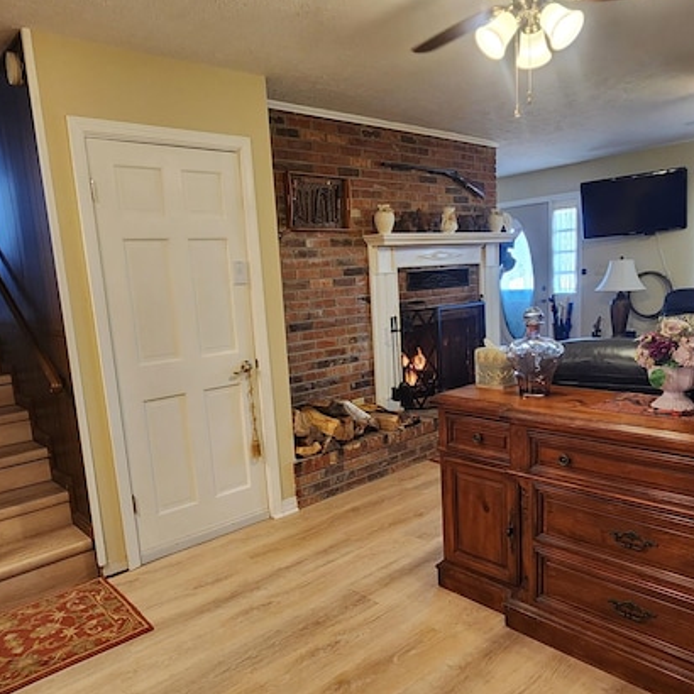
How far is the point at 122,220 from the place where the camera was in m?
2.87

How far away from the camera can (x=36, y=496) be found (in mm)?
3066

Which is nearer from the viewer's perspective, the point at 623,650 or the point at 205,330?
the point at 623,650

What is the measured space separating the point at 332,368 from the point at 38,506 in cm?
202

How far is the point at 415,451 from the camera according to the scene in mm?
4253

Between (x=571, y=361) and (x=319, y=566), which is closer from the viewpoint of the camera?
(x=571, y=361)

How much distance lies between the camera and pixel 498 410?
2170mm

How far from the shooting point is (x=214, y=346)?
321 centimetres

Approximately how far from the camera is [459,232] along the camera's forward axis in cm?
495

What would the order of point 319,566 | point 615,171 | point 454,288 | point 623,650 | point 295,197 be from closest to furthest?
point 623,650 → point 319,566 → point 295,197 → point 454,288 → point 615,171

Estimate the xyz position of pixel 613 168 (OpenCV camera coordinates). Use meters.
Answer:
(2.93, -1.94, 6.48)

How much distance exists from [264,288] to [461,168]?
259cm

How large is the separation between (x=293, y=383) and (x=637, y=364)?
2353mm

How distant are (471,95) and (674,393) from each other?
8.88 feet

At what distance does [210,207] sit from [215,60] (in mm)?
703

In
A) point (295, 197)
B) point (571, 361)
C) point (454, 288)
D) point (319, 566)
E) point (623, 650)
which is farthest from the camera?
point (454, 288)

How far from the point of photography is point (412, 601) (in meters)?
2.45

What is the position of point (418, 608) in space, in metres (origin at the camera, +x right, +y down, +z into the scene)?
(0.30, 1.10, 2.39)

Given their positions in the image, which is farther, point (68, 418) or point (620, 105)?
point (620, 105)

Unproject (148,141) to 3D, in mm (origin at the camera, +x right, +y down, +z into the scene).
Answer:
(-950, -978, 2920)

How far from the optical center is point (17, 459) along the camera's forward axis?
10.4 ft

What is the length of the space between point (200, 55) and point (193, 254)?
3.10ft

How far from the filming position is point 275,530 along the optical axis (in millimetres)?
3276
